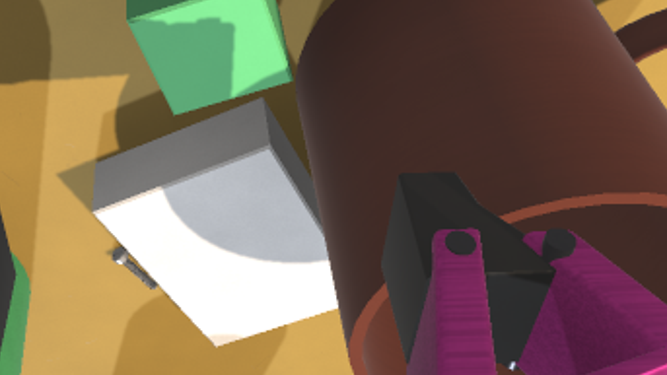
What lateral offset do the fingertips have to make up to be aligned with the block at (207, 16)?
right: 0.3 centimetres

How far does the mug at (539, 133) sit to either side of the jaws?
right: 6.7 centimetres

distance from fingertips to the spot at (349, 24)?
9.0 centimetres

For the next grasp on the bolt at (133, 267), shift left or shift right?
left

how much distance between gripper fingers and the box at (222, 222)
10.7 centimetres

